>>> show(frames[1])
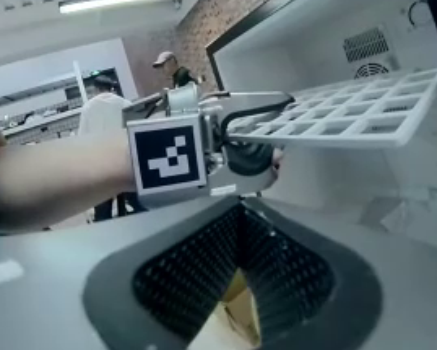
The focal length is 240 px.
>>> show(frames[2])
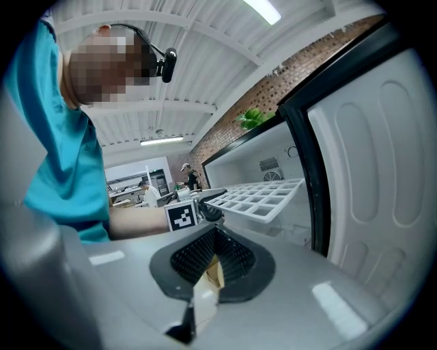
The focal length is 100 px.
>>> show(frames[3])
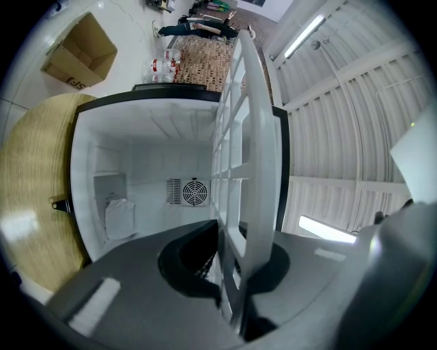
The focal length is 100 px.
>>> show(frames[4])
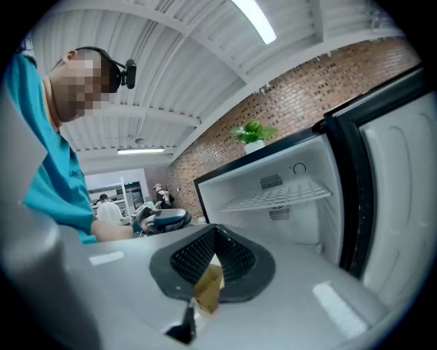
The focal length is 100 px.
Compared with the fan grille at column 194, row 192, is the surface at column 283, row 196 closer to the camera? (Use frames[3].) yes
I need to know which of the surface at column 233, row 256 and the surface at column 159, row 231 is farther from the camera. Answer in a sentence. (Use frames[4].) Seen from the camera, of the surface at column 233, row 256 and the surface at column 159, row 231 the further one is the surface at column 159, row 231.
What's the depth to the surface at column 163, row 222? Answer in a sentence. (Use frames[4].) The z-distance from the camera to the surface at column 163, row 222 is 19.2cm.
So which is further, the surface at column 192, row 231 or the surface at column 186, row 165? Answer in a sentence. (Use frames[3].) From the camera's viewpoint, the farther of the surface at column 192, row 231 and the surface at column 186, row 165 is the surface at column 186, row 165.
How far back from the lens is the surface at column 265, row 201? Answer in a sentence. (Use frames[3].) From the lens, the surface at column 265, row 201 is about 4.0cm away.
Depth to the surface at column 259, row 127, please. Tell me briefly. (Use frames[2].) The depth of the surface at column 259, row 127 is 23.0cm.
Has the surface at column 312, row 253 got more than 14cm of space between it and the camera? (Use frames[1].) no
